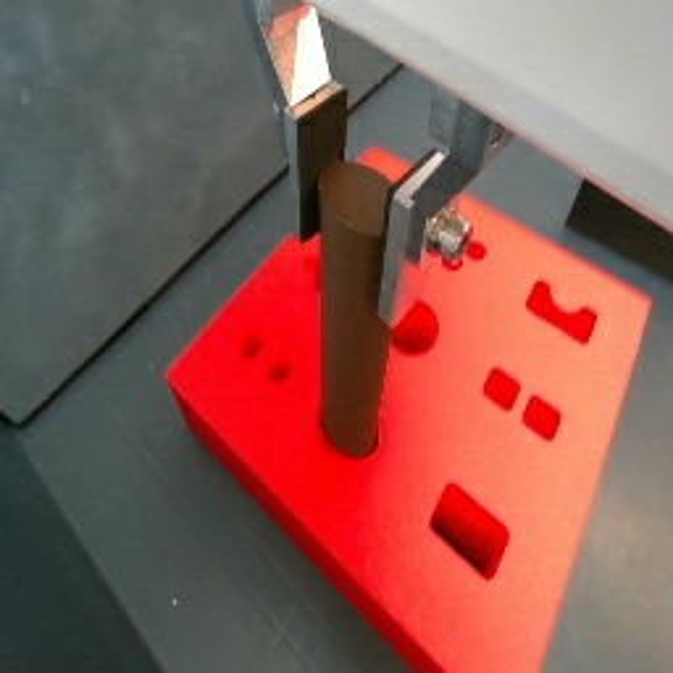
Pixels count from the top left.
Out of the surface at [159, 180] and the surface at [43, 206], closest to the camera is the surface at [43, 206].
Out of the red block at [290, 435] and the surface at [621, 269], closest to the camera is the red block at [290, 435].
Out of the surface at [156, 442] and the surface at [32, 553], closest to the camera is the surface at [32, 553].
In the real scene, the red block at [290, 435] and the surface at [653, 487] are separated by 23.7 cm, point to point.
